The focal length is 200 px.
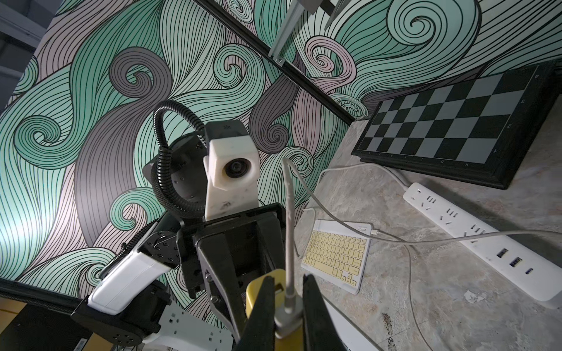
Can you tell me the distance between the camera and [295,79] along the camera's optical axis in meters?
0.746

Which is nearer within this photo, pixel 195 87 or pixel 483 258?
pixel 483 258

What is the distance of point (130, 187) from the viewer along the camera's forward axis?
66.5 cm

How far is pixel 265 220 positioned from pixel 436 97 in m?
0.465

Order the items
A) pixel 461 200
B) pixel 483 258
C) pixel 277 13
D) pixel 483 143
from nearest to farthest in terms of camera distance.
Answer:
pixel 483 258
pixel 483 143
pixel 461 200
pixel 277 13

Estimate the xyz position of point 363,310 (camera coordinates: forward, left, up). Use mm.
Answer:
(395, -156, -255)

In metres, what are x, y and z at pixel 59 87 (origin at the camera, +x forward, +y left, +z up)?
(0.573, 0.660, 0.235)

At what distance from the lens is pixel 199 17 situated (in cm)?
63.4

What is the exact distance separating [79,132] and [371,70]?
0.883m

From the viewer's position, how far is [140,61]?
61.4 centimetres

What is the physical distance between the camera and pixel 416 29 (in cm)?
37.7

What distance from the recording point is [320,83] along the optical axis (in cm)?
73.0

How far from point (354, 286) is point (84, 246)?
0.858 meters

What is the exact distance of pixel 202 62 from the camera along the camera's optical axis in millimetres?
661

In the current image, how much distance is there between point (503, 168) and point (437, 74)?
0.823 ft

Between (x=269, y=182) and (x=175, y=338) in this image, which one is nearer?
(x=175, y=338)

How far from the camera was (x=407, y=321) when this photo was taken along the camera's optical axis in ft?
1.057

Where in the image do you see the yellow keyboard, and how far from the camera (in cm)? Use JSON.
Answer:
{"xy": [334, 255], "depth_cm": 52.8}
